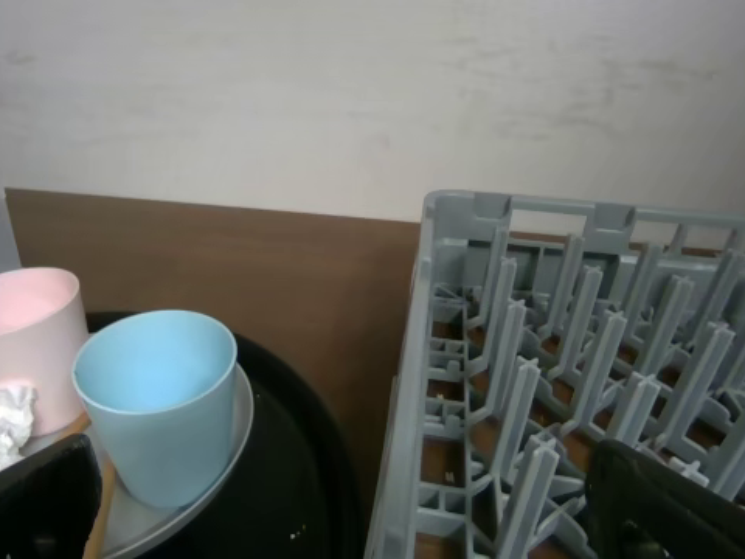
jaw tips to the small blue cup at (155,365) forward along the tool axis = 6.3 inches
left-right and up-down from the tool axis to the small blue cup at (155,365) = left: 3.9 inches; down: 3.5 inches
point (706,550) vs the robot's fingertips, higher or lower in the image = lower
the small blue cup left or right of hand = left
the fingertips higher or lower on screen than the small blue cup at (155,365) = lower
